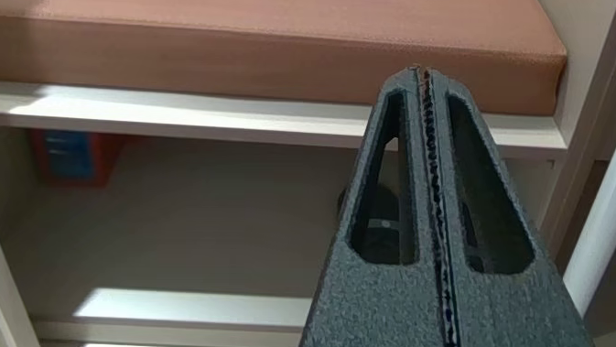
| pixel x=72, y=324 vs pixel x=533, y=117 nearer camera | Pixel x=533, y=117 |
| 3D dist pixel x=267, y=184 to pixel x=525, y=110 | 0.522 meters |
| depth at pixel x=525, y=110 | 0.655 meters |
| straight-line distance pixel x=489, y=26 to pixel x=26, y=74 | 0.520 meters |
